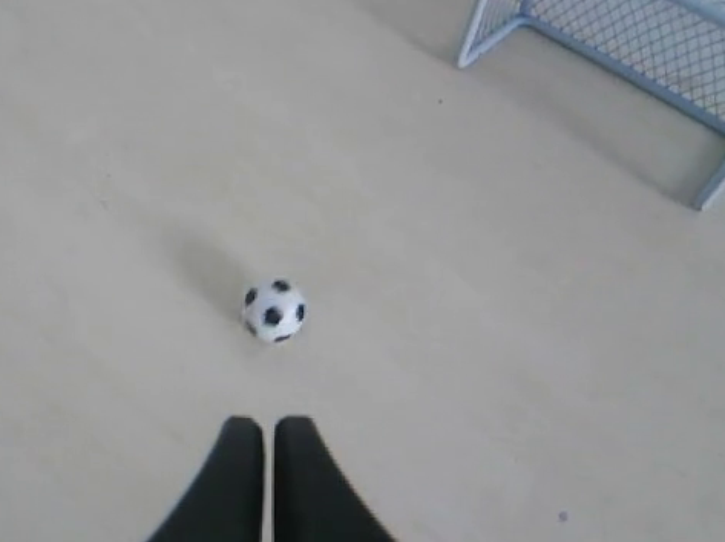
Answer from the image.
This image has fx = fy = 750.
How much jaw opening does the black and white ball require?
3.6 cm

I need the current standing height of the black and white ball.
2.0 cm

